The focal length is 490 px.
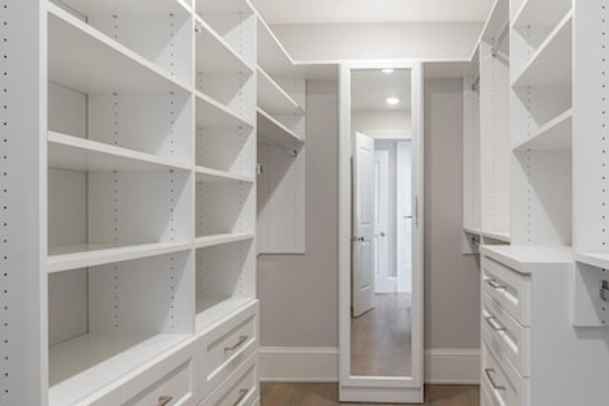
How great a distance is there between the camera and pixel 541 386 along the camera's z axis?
1.19 metres

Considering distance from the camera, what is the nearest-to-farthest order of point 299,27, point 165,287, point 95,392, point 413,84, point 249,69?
point 95,392 → point 165,287 → point 249,69 → point 413,84 → point 299,27

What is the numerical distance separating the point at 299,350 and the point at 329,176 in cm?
134

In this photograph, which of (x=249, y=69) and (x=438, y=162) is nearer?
(x=249, y=69)

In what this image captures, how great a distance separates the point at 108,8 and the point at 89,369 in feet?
3.76

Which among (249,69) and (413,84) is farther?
(413,84)

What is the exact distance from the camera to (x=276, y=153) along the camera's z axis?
381cm

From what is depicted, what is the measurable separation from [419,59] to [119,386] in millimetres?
2710

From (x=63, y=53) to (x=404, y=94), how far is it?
2.25 m

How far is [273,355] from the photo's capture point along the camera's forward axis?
3.77 meters

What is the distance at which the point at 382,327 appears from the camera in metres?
3.20

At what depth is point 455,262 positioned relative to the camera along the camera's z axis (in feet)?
11.6

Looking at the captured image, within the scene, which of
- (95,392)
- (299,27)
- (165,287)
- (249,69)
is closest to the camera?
(95,392)

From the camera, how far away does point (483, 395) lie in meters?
1.97

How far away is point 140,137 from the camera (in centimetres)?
181

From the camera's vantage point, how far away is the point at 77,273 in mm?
1767

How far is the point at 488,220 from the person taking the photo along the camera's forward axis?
280 centimetres

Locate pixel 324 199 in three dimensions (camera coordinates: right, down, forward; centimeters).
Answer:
(17, -2, 375)

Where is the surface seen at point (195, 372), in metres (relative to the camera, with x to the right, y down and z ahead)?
(-0.36, 0.58, 1.74)

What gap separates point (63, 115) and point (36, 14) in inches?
26.4

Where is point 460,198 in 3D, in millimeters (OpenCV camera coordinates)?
(1175, -36, 3532)

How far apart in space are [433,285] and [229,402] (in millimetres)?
1967

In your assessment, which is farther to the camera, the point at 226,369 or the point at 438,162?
the point at 438,162
